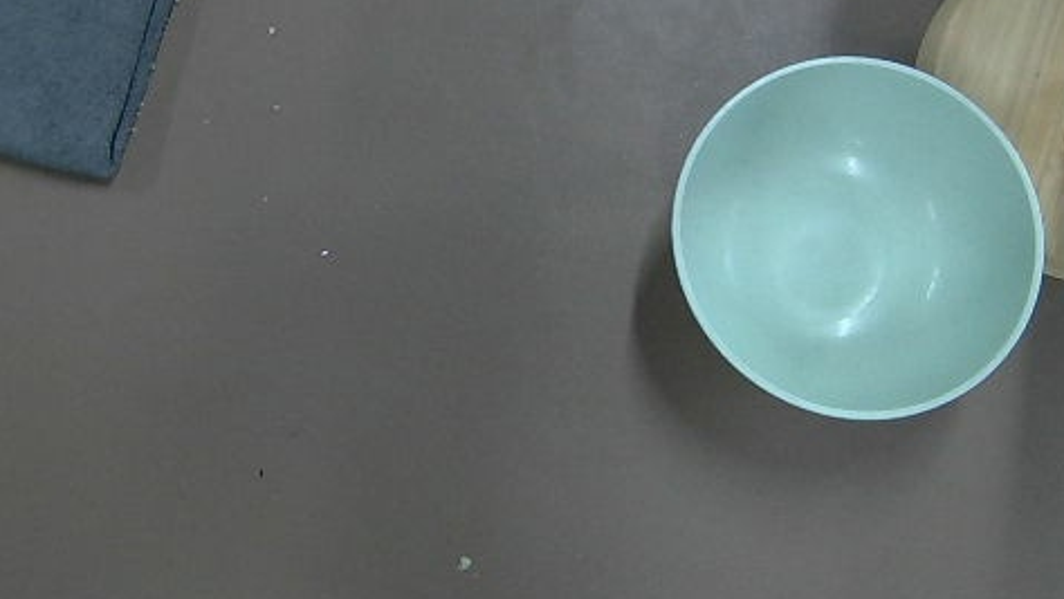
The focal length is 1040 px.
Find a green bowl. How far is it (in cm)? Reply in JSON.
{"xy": [858, 241], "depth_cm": 42.3}
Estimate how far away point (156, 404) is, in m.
0.426
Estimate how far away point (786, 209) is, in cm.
42.4
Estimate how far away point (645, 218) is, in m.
0.438
